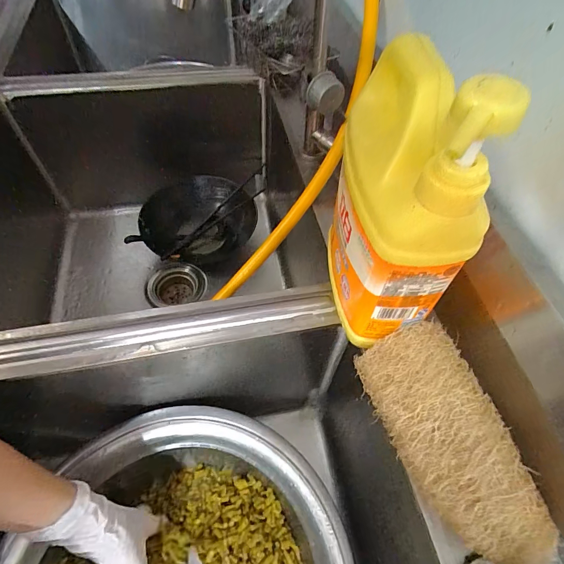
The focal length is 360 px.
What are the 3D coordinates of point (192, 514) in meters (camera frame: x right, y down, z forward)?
(-0.113, 0.292, 0.447)

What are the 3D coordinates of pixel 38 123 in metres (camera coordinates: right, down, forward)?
(-0.435, -0.283, 0.637)

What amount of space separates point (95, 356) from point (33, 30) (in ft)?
4.138

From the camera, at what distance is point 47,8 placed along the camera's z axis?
3.131ft

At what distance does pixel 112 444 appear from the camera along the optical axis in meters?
0.431

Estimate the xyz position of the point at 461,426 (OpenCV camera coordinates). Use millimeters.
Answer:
(125, 101, 249)

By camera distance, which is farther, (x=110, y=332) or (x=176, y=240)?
(x=176, y=240)

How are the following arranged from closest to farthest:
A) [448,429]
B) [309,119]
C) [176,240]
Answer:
[448,429] < [309,119] < [176,240]

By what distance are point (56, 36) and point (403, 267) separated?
1.340 meters

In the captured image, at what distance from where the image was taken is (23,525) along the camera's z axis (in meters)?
0.311

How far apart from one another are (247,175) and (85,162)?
0.332 meters

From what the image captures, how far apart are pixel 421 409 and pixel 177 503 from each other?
0.368 metres

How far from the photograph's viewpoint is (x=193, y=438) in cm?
44.8

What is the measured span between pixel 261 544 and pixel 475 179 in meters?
0.450

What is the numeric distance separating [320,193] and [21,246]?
75.0cm

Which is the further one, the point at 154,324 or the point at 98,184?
the point at 98,184

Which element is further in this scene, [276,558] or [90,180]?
[90,180]

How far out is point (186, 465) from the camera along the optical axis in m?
0.475

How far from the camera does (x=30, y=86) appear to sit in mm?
534

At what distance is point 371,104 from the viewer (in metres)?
0.264

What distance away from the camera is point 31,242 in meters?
0.826

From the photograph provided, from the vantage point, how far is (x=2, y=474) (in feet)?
0.963

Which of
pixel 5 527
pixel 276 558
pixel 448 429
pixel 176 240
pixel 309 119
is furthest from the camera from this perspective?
pixel 176 240
